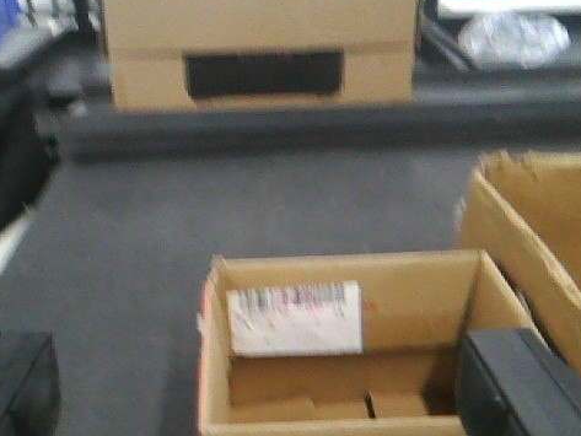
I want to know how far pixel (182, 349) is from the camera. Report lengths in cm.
About 59.8 cm.
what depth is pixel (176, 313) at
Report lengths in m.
About 0.645 m.
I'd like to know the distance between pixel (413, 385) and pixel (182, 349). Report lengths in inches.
About 8.9 in.
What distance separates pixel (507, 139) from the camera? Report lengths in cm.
About 96.1 cm.
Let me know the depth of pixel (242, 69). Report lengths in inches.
About 34.4 in.
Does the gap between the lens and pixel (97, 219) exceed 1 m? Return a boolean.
False
